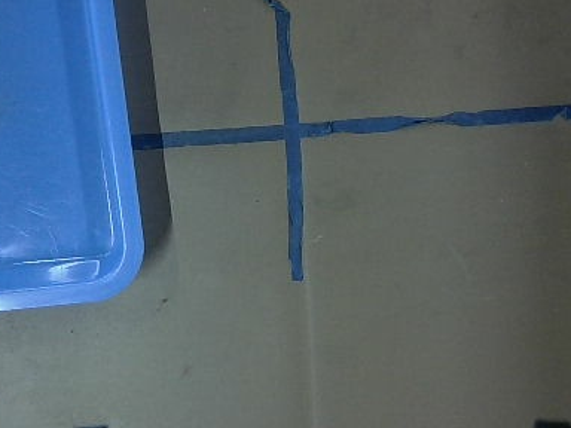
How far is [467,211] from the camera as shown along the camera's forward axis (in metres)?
0.466

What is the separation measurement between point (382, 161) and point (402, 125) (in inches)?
1.05

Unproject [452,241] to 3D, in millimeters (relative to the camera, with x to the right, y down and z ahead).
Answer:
(113, 18, 470)

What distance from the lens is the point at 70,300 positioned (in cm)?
43.8

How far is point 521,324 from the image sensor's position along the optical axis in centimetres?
48.2

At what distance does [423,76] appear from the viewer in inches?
17.67

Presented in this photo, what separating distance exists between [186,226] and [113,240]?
0.162 feet

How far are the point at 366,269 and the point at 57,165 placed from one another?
0.219 meters

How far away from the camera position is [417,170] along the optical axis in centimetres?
46.0

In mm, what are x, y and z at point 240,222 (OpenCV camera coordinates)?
(-31, 5, 463)

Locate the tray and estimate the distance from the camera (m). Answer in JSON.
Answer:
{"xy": [121, 101], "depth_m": 0.418}

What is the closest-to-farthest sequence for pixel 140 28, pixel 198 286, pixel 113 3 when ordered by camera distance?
pixel 113 3
pixel 140 28
pixel 198 286

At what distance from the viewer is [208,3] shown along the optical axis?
1.431 feet

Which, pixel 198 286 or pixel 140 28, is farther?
pixel 198 286

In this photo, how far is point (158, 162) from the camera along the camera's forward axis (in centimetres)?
45.4

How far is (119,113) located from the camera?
0.419 meters

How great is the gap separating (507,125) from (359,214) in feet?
0.376

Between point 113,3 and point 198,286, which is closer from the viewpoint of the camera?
point 113,3
